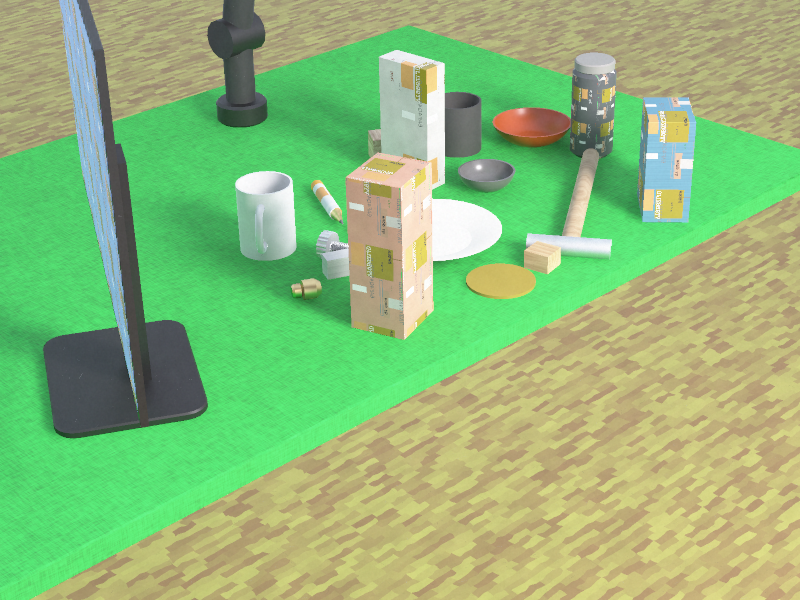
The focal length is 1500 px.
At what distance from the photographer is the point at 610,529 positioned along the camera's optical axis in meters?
2.961

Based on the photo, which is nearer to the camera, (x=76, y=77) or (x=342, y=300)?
(x=76, y=77)

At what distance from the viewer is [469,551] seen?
9.547 feet

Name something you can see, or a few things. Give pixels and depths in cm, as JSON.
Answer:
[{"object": "jar", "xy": [593, 104], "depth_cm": 221.8}, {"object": "marker", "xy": [327, 201], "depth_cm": 211.4}]

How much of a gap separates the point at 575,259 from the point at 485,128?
468 millimetres

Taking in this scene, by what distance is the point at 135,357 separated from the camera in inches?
54.53

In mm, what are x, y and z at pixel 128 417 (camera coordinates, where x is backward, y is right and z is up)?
(-1649, -298, -129)

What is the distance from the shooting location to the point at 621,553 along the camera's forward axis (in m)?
2.895

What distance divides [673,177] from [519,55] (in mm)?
3418

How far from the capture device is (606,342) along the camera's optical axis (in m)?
3.597

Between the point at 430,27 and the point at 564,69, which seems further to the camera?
the point at 430,27

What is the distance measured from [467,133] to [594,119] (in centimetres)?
19.1

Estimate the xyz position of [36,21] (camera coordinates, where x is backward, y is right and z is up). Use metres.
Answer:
(-5.834, -1.413, 1.083)

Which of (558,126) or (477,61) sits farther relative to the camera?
(477,61)

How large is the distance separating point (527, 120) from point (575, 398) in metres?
1.148

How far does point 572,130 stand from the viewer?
89.00 inches

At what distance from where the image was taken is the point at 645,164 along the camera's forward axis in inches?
80.24

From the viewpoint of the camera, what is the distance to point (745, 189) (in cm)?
216.1
